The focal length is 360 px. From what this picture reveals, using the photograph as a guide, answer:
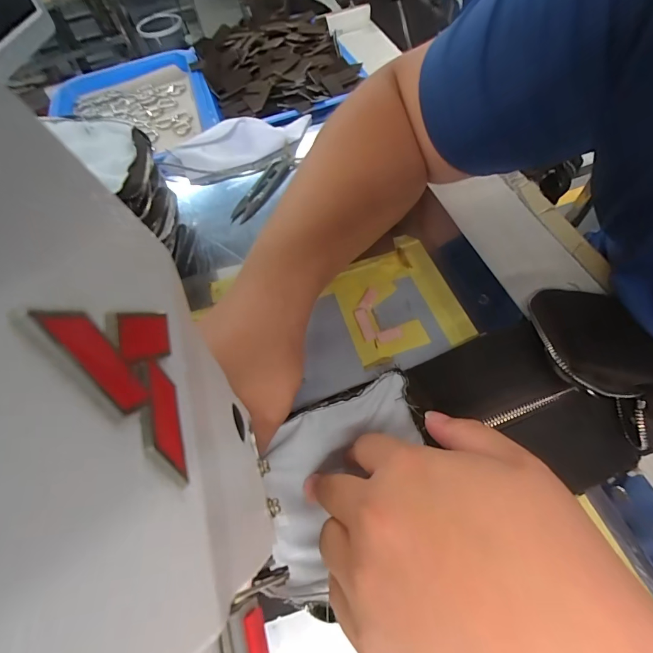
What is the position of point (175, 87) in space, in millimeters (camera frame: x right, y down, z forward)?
(-237, -376, 559)

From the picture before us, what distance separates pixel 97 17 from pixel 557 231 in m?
2.735

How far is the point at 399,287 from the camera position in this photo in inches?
12.57

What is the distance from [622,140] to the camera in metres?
0.216

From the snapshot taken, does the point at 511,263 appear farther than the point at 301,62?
No

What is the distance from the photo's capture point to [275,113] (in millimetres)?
462

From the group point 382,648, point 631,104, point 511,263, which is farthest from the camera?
point 511,263

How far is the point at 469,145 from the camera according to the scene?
0.279 meters

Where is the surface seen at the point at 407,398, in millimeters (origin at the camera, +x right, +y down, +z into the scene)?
(55, 49, 241)

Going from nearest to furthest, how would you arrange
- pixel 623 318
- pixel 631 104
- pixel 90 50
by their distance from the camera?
1. pixel 631 104
2. pixel 623 318
3. pixel 90 50

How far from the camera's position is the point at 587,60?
0.657 ft

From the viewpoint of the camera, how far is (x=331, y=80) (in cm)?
47.4

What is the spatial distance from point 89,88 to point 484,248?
0.635 metres

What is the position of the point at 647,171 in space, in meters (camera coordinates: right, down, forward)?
(0.190, -0.092, 0.211)

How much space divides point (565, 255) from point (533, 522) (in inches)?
11.78

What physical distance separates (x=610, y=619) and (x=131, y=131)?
435mm

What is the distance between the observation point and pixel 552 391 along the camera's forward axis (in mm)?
250

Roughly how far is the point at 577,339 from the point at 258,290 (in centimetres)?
22.7

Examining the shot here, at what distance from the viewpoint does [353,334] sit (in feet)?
0.982

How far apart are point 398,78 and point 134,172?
244 millimetres

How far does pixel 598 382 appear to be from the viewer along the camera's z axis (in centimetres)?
23.2

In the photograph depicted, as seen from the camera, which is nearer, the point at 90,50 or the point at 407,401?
the point at 407,401

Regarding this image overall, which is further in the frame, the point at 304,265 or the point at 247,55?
the point at 247,55
